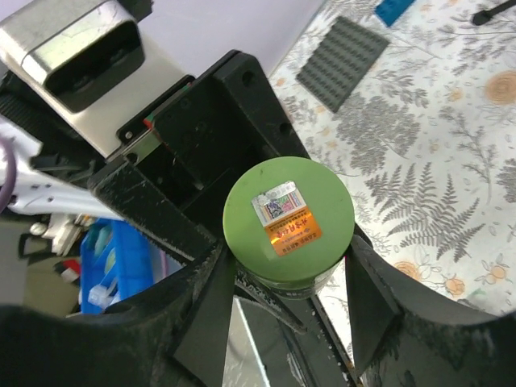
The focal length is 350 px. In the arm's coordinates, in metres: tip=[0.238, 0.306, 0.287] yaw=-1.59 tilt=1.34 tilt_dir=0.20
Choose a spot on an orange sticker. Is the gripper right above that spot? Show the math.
Orange sticker: at (294, 230)
Spot straight below the gripper: (290, 240)
Offset right in the picture ≈ 0.018 m
Offset up in the picture ≈ -0.003 m
Picture right, in the arm's axes = (cos(yaw), sin(yaw)) = (cos(-1.59), sin(-1.59)) = (-0.019, -1.000)
Picture up, in the arm's axes = (-sin(yaw), cos(yaw)) = (1.000, -0.019)
Move = offset right × picture right + offset up × picture up = 0.018 × (-0.019, -1.000) + (-0.003) × (1.000, -0.019) = (-0.003, -0.018) m
Target = tip + move = (0.238, 0.306) + (-0.003, -0.018) = (0.235, 0.288) m
Distance to move = √((-0.003)² + (-0.018)²) = 0.018 m
Lined up (within 0.02 m)? 0.018 < 0.02, so yes
